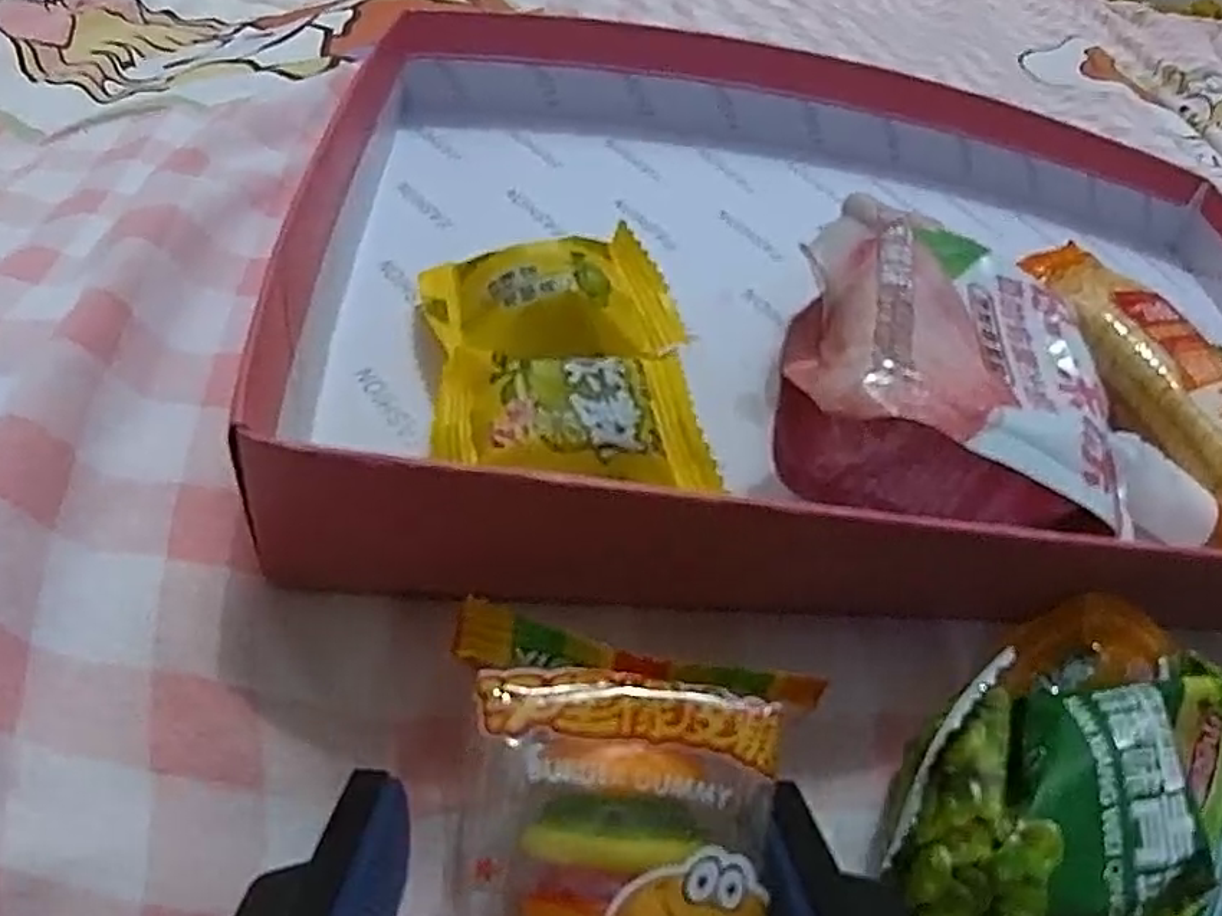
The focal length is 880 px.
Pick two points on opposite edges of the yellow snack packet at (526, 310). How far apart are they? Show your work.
True span ≈ 4.5 cm
Edge pixels: (432, 329), (664, 284)
Span in the image = √((664 − 432)² + (329 − 284)²) = 236 px
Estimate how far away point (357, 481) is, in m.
0.110
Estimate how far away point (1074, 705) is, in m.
0.100
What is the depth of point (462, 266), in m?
0.162
